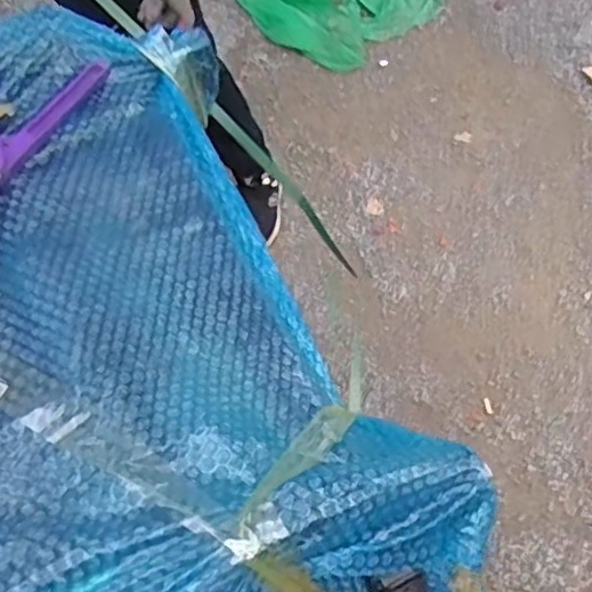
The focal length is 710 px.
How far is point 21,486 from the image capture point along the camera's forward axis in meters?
0.53

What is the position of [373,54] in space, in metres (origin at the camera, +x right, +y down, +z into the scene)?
(0.194, -0.602, 1.760)

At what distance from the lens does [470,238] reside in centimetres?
154.1

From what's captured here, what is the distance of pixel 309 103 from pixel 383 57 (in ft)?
0.75

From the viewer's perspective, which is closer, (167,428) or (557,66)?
(167,428)

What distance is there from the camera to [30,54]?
0.74m

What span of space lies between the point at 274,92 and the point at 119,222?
3.840 feet

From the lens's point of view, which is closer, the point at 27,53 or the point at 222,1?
the point at 27,53

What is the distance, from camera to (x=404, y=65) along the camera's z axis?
5.773ft

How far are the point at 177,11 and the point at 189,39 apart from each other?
0.23m

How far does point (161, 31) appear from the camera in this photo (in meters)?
0.82

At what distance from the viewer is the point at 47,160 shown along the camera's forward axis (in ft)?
2.31

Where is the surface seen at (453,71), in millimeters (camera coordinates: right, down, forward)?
(399, -568, 1773)

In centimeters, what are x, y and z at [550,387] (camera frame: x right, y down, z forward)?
(49.9, 17.9, 136.1)

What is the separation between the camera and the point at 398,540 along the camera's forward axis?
0.53m

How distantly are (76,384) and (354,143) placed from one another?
4.066 feet

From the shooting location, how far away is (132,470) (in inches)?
20.30

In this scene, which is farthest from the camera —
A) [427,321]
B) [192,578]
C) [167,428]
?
[427,321]

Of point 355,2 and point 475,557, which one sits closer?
point 475,557

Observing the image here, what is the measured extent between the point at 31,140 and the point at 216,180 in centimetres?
17.9

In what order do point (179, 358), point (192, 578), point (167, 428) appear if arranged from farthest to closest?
point (179, 358) > point (167, 428) > point (192, 578)

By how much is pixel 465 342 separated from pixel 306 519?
100.5 cm

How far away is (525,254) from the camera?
1526mm
